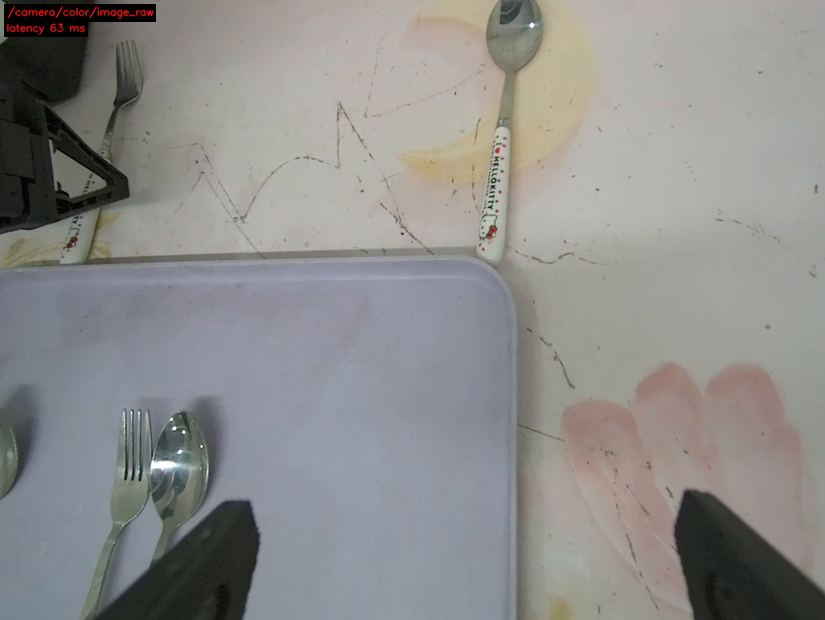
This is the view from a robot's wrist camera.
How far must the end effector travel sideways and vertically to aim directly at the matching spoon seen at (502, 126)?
2.3 centimetres to the right and 2.9 centimetres up
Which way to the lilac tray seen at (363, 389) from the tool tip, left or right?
left
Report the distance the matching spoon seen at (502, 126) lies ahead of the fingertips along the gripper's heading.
approximately 22.4 centimetres
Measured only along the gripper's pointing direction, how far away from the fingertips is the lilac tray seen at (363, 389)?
approximately 13.1 centimetres
